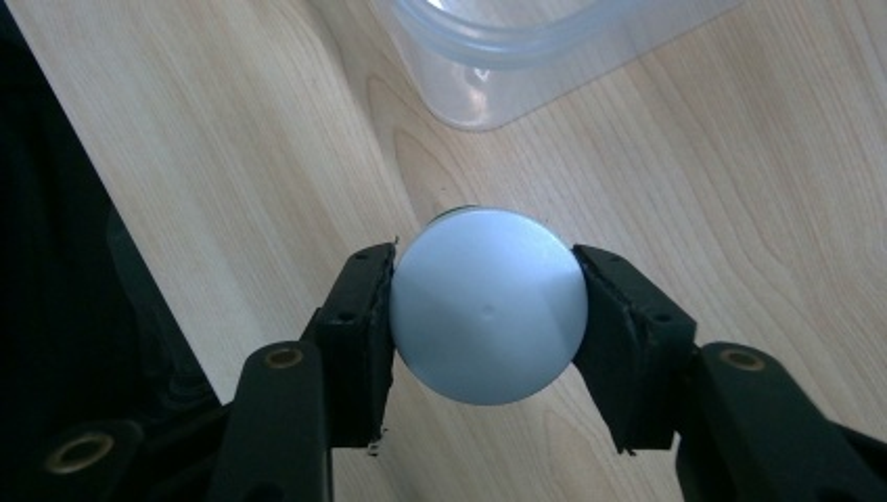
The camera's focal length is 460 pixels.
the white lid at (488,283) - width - 3.7 cm
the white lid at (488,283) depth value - 8.5 cm
